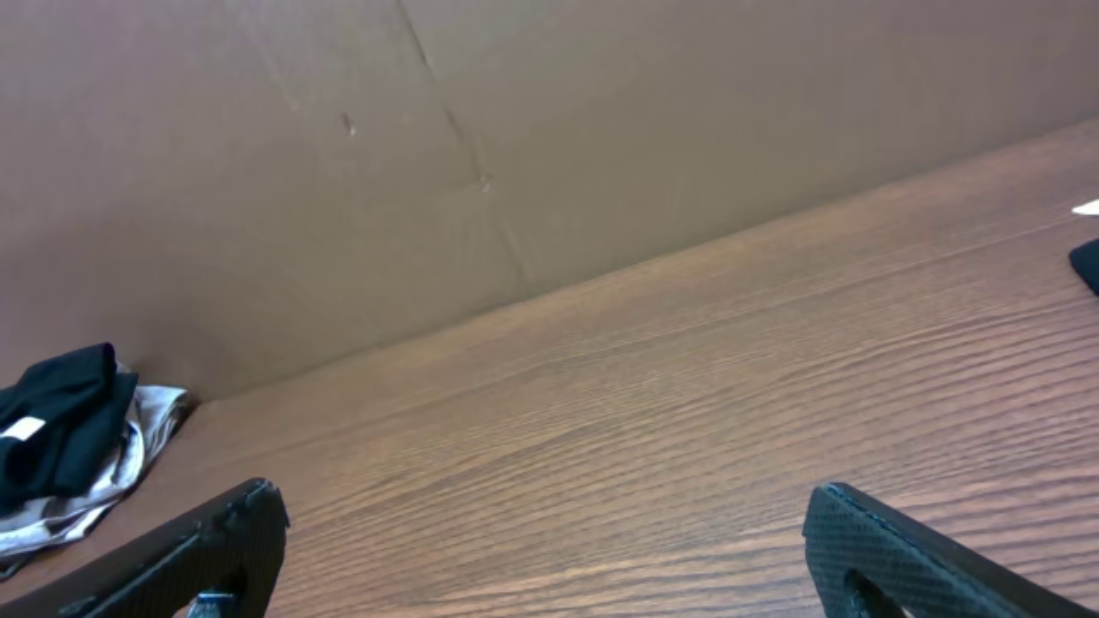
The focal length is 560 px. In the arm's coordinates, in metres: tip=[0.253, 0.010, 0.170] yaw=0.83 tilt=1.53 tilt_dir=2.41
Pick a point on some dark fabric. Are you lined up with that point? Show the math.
Dark fabric: pixel (1086, 254)
Spot straight below the gripper: below the picture
Error right in the picture ≈ 0.306 m
Error up in the picture ≈ 0.267 m
Picture right, in the arm's axes = (cos(yaw), sin(yaw)) = (cos(0.83), sin(0.83)) = (0.675, 0.738)
Picture up, in the arm's axes = (-sin(yaw), cos(yaw)) = (-0.738, 0.675)
Move = error right * picture right + error up * picture up = 0.306 * (0.675, 0.738) + 0.267 * (-0.738, 0.675) = (0.010, 0.406) m
New position = tip + move = (0.253, 0.010) + (0.010, 0.406) = (0.263, 0.416) m
Length of the move = sqrt(0.010^2 + 0.406^2) = 0.406 m
Lined up (within 0.02 m)? 0.406 >= 0.02, so no
